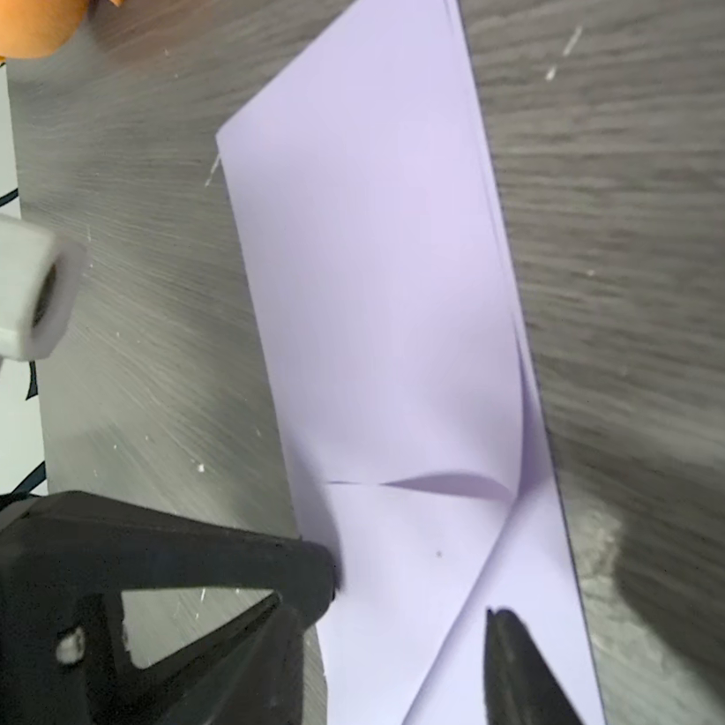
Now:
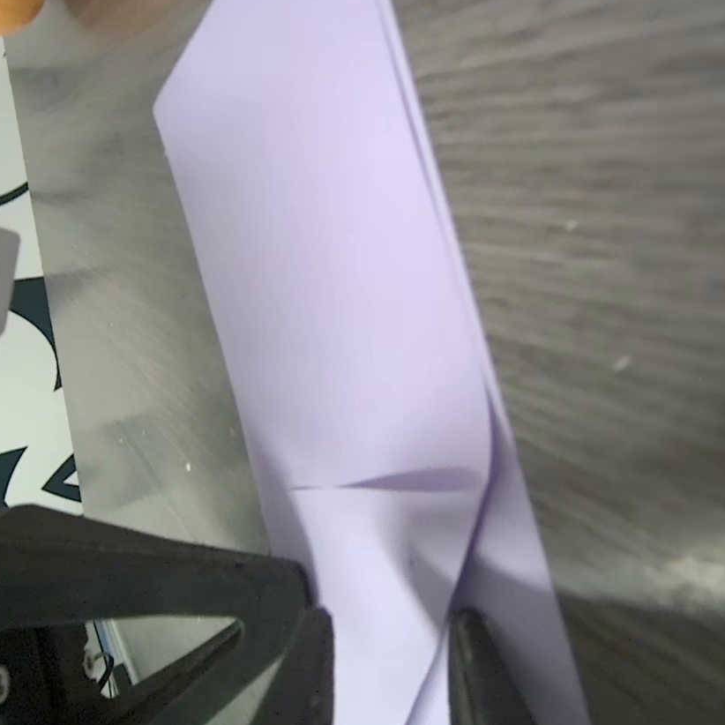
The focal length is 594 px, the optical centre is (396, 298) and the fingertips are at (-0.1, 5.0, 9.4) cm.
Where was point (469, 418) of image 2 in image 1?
[509, 426]
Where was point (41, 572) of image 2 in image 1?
[115, 545]
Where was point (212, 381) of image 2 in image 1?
[240, 387]
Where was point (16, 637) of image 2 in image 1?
[93, 600]
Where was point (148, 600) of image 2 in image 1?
[206, 572]
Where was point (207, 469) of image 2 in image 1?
[225, 469]
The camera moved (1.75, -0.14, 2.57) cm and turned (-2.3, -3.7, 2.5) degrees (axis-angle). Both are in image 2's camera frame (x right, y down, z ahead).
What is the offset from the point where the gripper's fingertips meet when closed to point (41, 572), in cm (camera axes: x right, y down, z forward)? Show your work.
Same point in image 1: (115, 545)
Lens distortion: small
Corrected for the turn = (115, 545) rotated by (2.3, 3.7, -2.5) degrees = (174, 522)
Parallax in x = 174 - 41 = 133 px
Pixels from centre = 174 - 396 = -222 px
Depth = (focal length * move right - pixels from centre * move ahead) / parallax = (594 * 1.75 - (-222) * 2.57) / 133 = (1039.5 - (-570.54)) / 133 = 1610.04 / 133 = 12.1 cm
Right of the camera: about -7.2 cm
Down from the camera: about 5.2 cm
Offset = (right, down, depth) - fingertips = (-7.2, 5.2, 12.1) - (-0.1, 5.0, 9.4) = (-7.1, 0.2, 2.7) cm
Between the fingers? no
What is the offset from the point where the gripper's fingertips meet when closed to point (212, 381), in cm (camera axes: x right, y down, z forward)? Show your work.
Same point in image 1: (240, 387)
Lens distortion: small
Corrected for the turn = (240, 387) rotated by (2.3, 3.7, -2.5) degrees = (284, 367)
Parallax in x = 284 - 212 = 72 px
Pixels from centre = 284 - 396 = -112 px
Depth = (focal length * move right - pixels from centre * move ahead) / parallax = (594 * 1.75 - (-112) * 2.57) / 72 = (1039.5 - (-287.84)) / 72 = 1327.34 / 72 = 18.4 cm
Right of the camera: about -5.7 cm
Down from the camera: about 2.4 cm
Offset = (right, down, depth) - fingertips = (-5.7, 2.4, 18.4) - (-0.1, 5.0, 9.4) = (-5.6, -2.6, 9.0) cm
Between the fingers? no
